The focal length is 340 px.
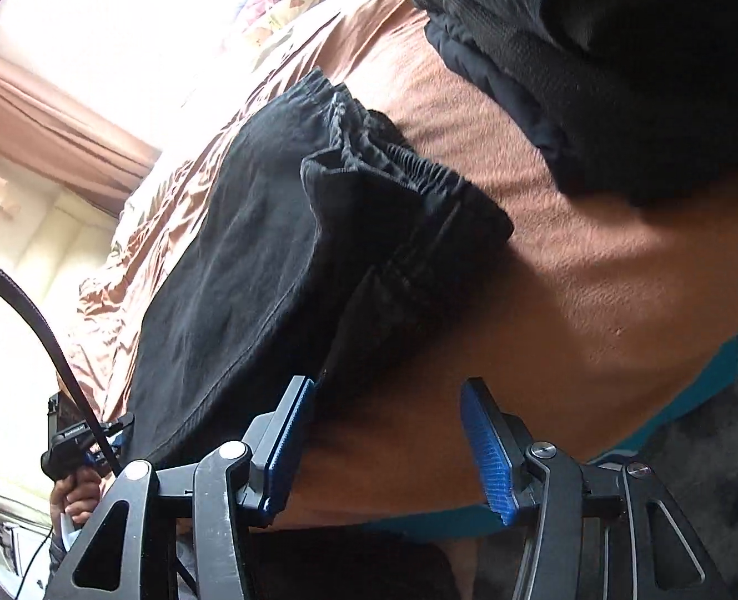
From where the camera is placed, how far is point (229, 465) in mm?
69

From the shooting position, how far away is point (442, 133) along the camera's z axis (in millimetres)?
210

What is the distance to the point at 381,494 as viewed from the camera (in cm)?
15.4

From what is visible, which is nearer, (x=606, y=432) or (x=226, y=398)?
(x=606, y=432)

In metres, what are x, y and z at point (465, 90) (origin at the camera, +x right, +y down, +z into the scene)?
(0.068, -0.153, 0.213)

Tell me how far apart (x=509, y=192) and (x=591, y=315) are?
0.077 m

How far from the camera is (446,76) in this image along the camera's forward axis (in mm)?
237

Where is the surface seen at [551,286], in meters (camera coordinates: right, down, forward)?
(0.077, -0.006, 0.133)

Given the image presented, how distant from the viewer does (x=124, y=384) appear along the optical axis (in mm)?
547

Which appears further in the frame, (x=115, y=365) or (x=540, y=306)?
(x=115, y=365)

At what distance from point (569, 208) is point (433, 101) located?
0.494ft

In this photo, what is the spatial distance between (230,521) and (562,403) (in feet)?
0.407

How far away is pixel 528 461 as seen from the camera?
70 mm

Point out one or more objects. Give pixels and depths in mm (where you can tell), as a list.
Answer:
- pants [257, 279]
- blanket [585, 301]: 123 mm

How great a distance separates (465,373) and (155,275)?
730mm

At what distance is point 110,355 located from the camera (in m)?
0.660

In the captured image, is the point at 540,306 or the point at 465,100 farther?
the point at 465,100

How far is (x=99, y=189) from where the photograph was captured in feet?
3.926
